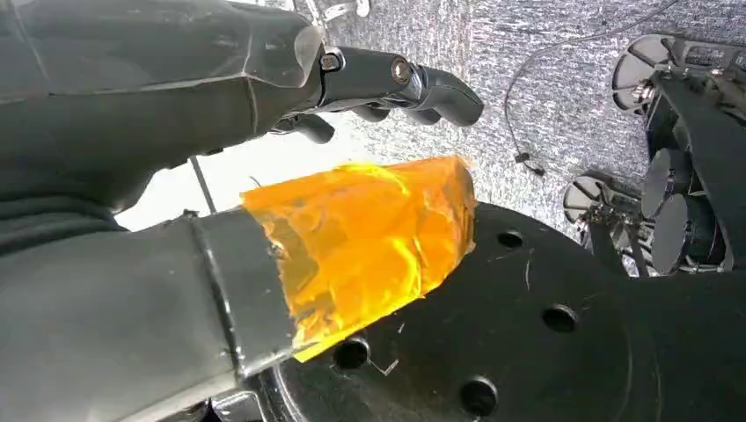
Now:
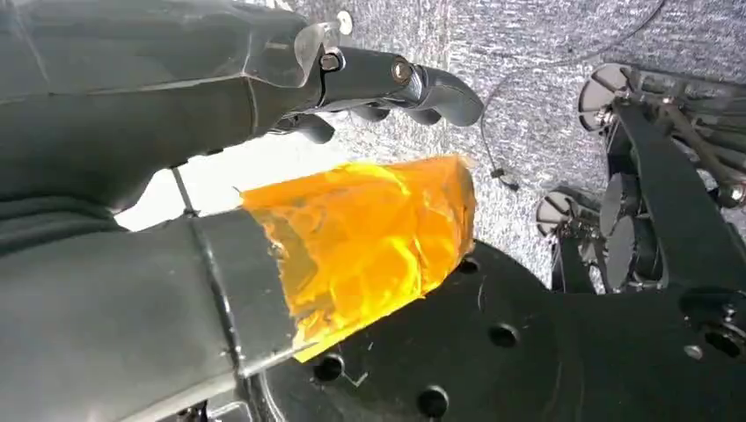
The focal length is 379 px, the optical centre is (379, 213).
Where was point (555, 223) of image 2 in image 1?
[584, 210]
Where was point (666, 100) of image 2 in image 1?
[715, 72]
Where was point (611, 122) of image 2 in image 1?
[651, 98]
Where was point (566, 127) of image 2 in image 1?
[597, 107]
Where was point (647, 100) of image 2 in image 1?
[692, 73]
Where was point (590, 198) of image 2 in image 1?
[623, 182]
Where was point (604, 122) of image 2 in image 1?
[643, 99]
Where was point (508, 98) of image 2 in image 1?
[535, 77]
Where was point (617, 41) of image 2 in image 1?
[657, 10]
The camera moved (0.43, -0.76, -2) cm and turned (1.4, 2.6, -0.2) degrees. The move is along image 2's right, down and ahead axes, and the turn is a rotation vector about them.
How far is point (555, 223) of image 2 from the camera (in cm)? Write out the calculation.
Same point in image 1: (584, 210)
Lens distortion: small
Without the rotation = (584, 210) rotated by (-1.4, -2.6, 0.2) degrees = (562, 220)
Shift in x = 562 - 555 = 7 px, too small to triangulate
Depth ~ 67.0 cm
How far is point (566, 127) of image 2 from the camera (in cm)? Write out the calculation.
Same point in image 1: (597, 107)
Lens distortion: small
Without the rotation = (597, 107) rotated by (-1.4, -2.6, 0.2) degrees = (574, 120)
Shift in x = 574 - 566 = 8 px, too small to triangulate
Depth ~ 60.7 cm
